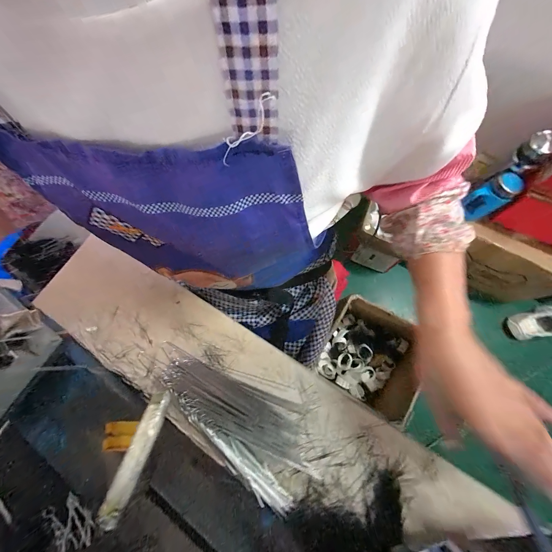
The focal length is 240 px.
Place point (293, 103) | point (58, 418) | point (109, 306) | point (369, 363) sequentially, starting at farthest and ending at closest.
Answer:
point (369, 363)
point (109, 306)
point (58, 418)
point (293, 103)

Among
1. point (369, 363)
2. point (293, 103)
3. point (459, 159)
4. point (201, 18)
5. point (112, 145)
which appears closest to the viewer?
point (201, 18)

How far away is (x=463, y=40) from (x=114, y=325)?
1.600 ft

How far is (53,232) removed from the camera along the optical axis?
696mm

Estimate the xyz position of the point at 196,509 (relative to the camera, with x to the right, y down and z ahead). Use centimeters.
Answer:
(-8.9, 26.1, 26.3)

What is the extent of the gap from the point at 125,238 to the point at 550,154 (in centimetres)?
96.6

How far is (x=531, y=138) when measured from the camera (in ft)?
2.011

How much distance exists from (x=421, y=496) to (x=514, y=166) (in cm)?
83.2

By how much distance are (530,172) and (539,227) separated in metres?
0.197

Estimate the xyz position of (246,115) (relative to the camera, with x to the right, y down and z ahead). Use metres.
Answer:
(-0.017, -0.090, 0.131)

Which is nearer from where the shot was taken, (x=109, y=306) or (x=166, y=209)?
(x=166, y=209)

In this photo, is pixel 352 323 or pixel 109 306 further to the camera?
pixel 352 323

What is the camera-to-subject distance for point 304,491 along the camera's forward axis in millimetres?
289

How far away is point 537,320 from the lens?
0.865 m

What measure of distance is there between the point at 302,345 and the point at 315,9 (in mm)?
411

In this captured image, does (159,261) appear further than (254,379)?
No

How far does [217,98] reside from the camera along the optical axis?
0.127m

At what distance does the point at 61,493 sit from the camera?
0.984 ft

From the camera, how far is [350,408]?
310 mm

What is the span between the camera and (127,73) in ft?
0.410

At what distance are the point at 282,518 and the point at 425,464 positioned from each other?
18.3cm

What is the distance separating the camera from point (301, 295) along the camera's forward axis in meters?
0.414

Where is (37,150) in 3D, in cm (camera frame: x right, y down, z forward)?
(-17.2, -9.1, 17.0)
